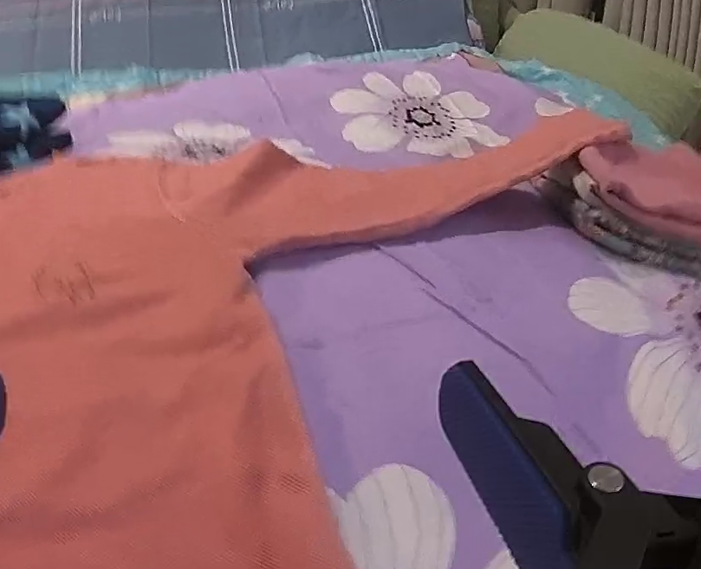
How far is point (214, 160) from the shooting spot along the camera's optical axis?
48.2 centimetres

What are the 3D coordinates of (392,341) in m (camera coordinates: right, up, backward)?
(0.024, -0.032, -0.302)

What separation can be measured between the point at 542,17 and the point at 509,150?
875mm

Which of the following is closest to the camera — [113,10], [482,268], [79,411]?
[79,411]

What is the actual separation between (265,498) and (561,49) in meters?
1.09

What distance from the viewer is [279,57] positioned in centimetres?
99.8

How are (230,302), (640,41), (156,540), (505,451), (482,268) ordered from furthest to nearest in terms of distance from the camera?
(640,41) → (482,268) → (230,302) → (156,540) → (505,451)

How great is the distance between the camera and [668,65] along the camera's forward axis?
2.665 ft

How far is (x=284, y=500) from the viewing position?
0.721 ft

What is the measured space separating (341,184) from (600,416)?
0.27 metres

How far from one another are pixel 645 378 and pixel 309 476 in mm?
198

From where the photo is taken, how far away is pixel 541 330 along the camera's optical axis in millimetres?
305

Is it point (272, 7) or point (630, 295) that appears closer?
point (630, 295)

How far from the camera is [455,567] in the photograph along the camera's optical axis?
20.9 centimetres

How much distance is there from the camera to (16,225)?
0.36 metres

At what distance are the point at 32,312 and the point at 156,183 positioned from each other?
0.17m

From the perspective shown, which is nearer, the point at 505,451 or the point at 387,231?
the point at 505,451

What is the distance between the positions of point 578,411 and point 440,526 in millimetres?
97

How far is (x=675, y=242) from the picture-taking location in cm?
35.5

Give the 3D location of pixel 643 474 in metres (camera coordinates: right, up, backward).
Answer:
(0.158, -0.101, -0.237)

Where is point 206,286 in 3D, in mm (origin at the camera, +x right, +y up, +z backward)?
(-88, -2, -322)

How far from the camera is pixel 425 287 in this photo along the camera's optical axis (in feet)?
1.10

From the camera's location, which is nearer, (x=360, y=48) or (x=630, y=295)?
(x=630, y=295)
